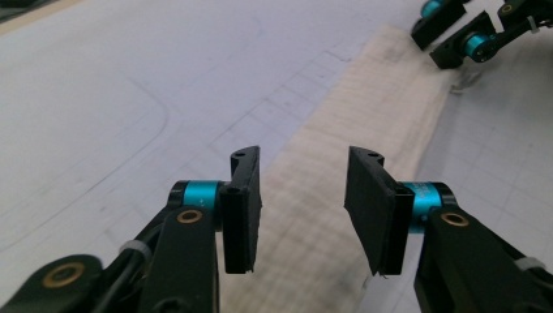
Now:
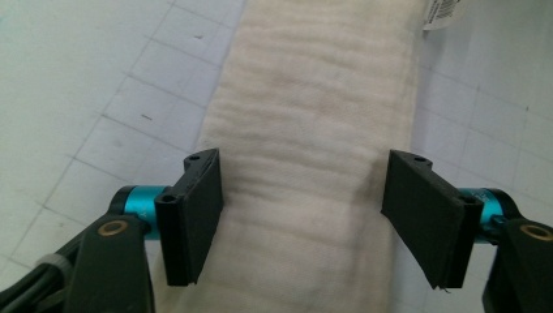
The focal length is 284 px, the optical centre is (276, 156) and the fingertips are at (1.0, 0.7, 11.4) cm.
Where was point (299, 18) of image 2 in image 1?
[377, 73]
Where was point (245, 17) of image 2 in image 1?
[348, 68]
